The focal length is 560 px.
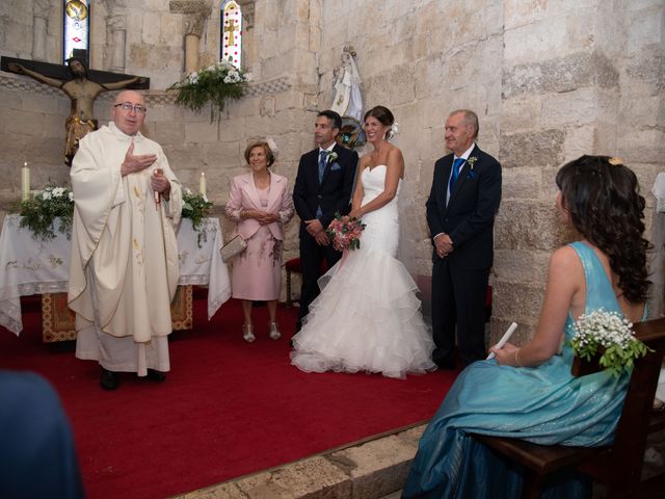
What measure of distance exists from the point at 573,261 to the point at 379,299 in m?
2.19

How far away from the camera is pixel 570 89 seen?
145 inches

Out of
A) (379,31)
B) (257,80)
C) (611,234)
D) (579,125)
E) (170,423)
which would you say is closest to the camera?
(611,234)

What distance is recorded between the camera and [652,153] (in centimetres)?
381

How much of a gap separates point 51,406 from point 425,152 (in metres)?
5.39

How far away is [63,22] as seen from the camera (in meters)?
8.32

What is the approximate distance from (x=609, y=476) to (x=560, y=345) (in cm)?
49

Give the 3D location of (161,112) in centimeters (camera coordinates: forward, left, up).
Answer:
(845, 259, 207)

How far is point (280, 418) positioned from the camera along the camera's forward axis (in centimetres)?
315

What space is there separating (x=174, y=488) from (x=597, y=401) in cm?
173

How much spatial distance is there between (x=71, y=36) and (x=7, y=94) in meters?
1.41

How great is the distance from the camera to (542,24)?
3.80 m

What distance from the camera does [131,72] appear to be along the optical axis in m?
8.56

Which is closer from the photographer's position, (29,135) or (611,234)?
(611,234)

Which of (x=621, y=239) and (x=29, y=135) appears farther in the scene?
(x=29, y=135)

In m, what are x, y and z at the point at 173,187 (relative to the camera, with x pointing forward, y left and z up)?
(3.85, 1.10, 0.43)

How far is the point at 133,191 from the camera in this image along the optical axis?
359 centimetres

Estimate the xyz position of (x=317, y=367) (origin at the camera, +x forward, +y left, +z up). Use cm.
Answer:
(402, 11, -85)

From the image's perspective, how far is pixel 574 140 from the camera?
3.68 m

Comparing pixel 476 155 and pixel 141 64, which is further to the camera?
pixel 141 64

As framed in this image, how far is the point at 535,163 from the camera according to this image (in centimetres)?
389

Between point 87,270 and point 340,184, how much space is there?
2.26 m

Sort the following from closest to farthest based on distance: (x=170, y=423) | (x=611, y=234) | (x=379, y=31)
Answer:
1. (x=611, y=234)
2. (x=170, y=423)
3. (x=379, y=31)
